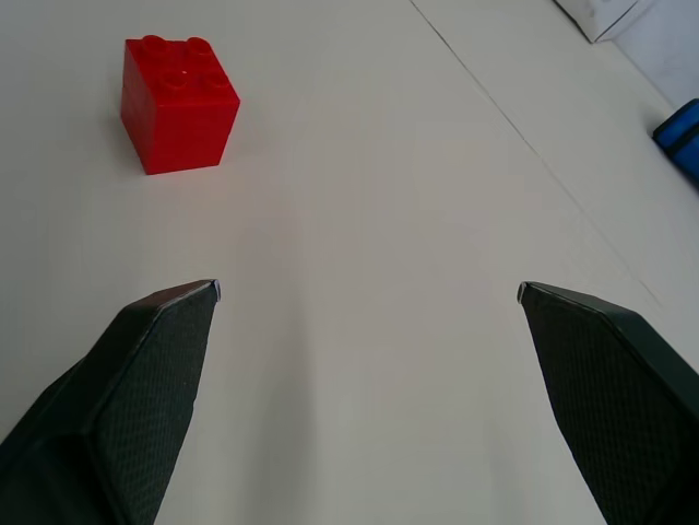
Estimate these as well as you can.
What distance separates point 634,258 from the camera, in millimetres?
311 millimetres
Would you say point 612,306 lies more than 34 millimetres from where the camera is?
yes
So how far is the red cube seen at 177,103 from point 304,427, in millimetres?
117 millimetres
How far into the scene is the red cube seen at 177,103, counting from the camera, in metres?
0.145 metres
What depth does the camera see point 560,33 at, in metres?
0.506 metres
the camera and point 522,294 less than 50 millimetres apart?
no
